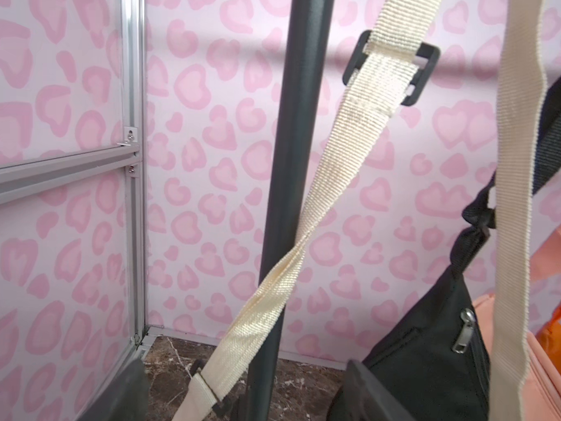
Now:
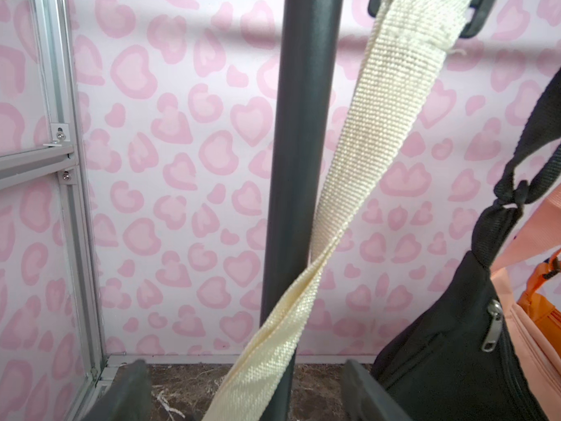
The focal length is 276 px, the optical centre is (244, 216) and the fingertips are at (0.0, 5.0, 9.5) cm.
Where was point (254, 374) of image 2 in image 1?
[246, 330]
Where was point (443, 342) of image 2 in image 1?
[417, 337]
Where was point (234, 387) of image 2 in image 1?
[232, 338]
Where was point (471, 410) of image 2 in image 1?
[444, 404]
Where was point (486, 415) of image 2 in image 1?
[460, 416]
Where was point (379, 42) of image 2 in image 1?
[345, 105]
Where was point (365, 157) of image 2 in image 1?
[331, 183]
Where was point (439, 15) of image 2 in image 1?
[385, 91]
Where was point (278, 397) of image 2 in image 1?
[265, 354]
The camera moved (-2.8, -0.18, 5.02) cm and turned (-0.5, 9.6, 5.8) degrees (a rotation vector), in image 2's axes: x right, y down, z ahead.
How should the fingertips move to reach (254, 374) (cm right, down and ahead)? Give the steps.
Match in image 1: (246, 330)
Lens distortion: small
With the camera's turn undone = (246, 330) rotated by (0.5, -9.6, -5.8) degrees = (211, 330)
Disparity in y = 330 − 374 = -44 px
Pixels from centre = 330 − 216 = 114 px
Depth = (focal length × move down − pixels from centre × move ahead) / disparity = (276 × (-0.18) − 114 × 5.02) / (-44) = (-49.68 − 572.28) / (-44) = -621.96 / (-44) = 14.1 cm
Right of the camera ≈ 0.5 cm
Down from the camera ≈ 7.6 cm
From the fingertips = (right, down, depth) − fingertips = (0.5, 7.6, 14.1) − (0.0, 5.0, 9.5) = (0.5, 2.6, 4.6) cm
If I closed now, would that point be between the fingertips? no
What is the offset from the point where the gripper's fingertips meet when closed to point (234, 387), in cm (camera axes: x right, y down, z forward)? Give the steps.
Match in image 1: (232, 338)
Lens distortion: small
With the camera's turn undone = (232, 338) rotated by (0.5, -9.6, -5.8) degrees = (198, 340)
Disparity in y = 340 − 387 = -47 px
Pixels from centre = 340 − 216 = 124 px
Depth = (focal length × move down − pixels from centre × move ahead) / disparity = (276 × (-0.18) − 124 × 5.02) / (-47) = (-49.68 − 622.48) / (-47) = -672.16 / (-47) = 14.3 cm
Right of the camera ≈ -0.5 cm
Down from the camera ≈ 8.3 cm
From the fingertips = (right, down, depth) − fingertips = (-0.5, 8.3, 14.3) − (0.0, 5.0, 9.5) = (-0.5, 3.3, 4.8) cm
If I closed now, would that point be between the fingertips? no
